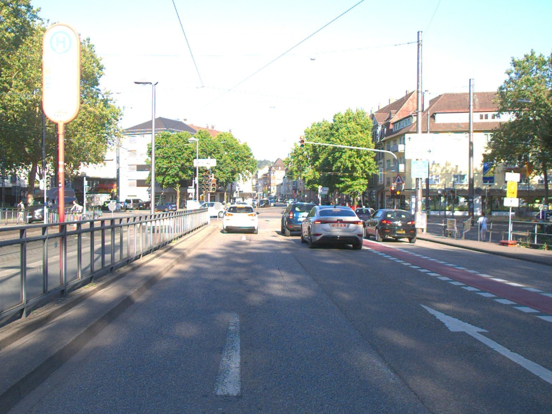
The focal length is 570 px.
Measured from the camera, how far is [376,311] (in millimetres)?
8659

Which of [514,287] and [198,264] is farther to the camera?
[198,264]

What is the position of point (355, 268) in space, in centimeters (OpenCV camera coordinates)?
(194, 144, 1413)

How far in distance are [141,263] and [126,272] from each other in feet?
5.06

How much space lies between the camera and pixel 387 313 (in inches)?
335

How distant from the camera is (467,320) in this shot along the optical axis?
26.2 feet

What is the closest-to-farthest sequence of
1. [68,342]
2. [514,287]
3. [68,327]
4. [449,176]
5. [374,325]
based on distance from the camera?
[68,342] → [68,327] → [374,325] → [514,287] → [449,176]

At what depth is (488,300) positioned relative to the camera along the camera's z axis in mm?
9800

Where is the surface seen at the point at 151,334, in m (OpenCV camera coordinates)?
(-1.48, 1.44, 6.77)

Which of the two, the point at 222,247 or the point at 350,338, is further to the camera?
the point at 222,247

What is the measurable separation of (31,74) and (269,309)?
127 ft

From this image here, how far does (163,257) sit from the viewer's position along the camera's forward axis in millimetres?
14403

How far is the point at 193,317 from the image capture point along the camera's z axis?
25.1ft

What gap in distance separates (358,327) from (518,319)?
8.21ft

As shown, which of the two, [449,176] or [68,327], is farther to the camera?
[449,176]

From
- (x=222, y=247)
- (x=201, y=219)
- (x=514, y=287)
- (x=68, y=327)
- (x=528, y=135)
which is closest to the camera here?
(x=68, y=327)

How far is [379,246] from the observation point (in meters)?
21.8

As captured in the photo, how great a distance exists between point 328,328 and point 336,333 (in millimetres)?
337

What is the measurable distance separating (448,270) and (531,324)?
6.28 meters

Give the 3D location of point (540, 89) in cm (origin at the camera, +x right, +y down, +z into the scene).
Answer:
(2544, -1081, 5600)

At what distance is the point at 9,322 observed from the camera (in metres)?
5.97

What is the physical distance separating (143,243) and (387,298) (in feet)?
20.4

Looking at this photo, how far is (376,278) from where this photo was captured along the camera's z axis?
12.3 m
